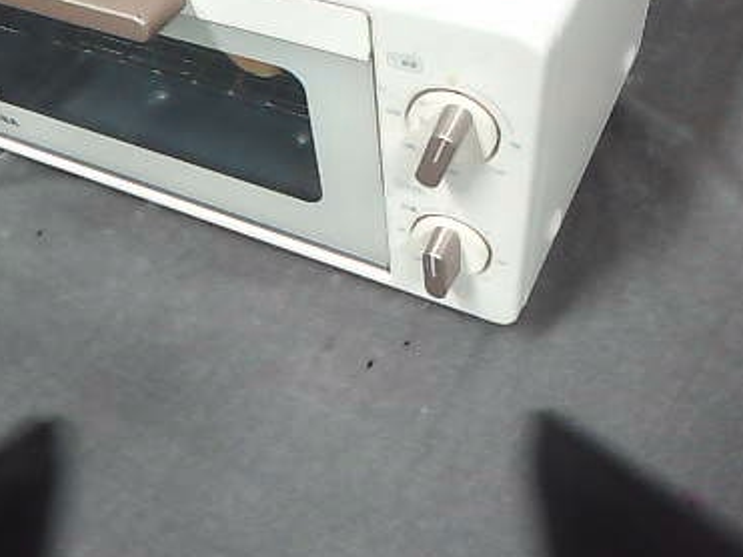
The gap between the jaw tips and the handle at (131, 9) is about 259mm.
